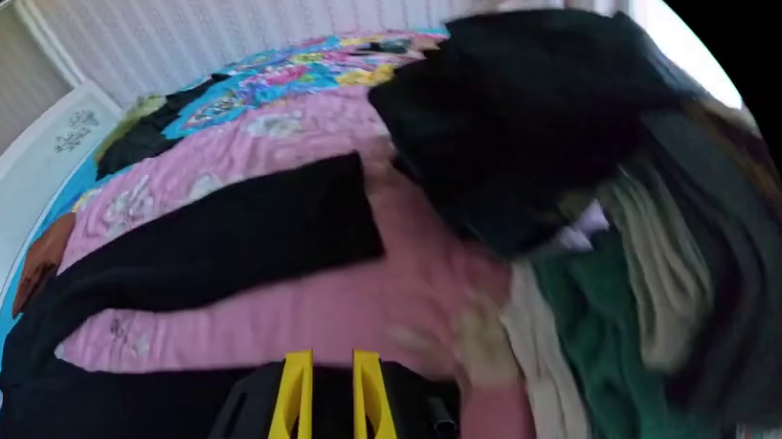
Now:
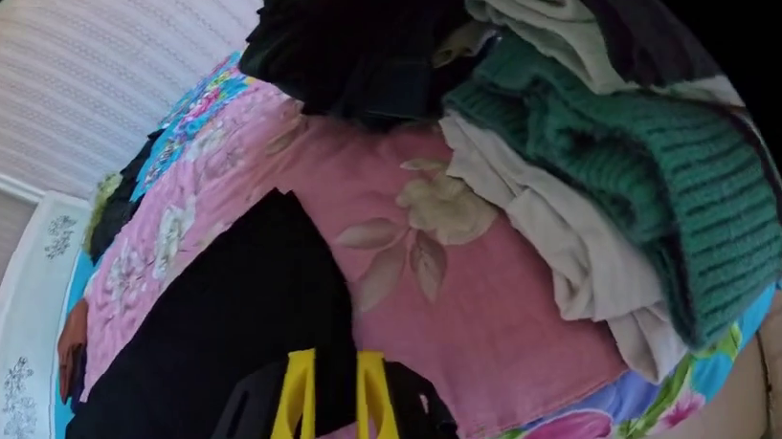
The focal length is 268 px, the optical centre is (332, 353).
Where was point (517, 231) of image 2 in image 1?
[526, 395]
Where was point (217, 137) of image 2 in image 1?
[290, 127]
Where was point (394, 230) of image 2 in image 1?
[440, 350]
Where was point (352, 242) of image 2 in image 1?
[402, 341]
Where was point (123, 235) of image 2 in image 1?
[144, 170]
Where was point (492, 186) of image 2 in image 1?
[527, 354]
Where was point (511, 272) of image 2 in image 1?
[509, 424]
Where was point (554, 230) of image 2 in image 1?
[554, 422]
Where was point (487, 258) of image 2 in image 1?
[497, 407]
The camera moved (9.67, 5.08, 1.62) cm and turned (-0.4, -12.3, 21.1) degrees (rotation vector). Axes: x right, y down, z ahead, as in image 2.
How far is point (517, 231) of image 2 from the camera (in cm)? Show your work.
Match in image 1: (526, 395)
Lens distortion: too large to triangulate
Depth ≈ 15.9 cm
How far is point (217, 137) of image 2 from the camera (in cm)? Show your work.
Match in image 1: (290, 127)
Lens distortion: too large to triangulate
Depth ≈ 44.2 cm
